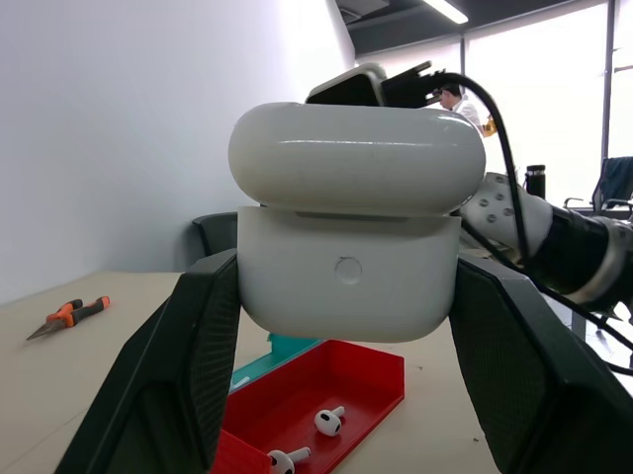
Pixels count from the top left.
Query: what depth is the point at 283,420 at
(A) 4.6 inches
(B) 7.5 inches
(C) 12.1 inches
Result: (C)
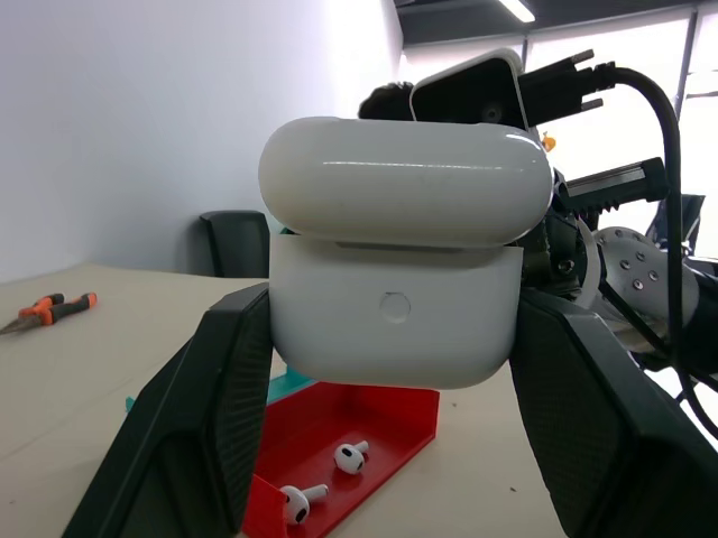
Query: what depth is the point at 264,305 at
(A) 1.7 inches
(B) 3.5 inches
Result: (B)
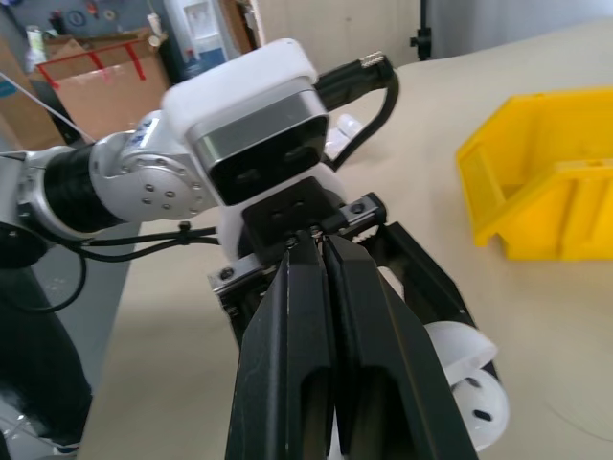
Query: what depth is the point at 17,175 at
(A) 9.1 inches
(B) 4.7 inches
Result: (A)
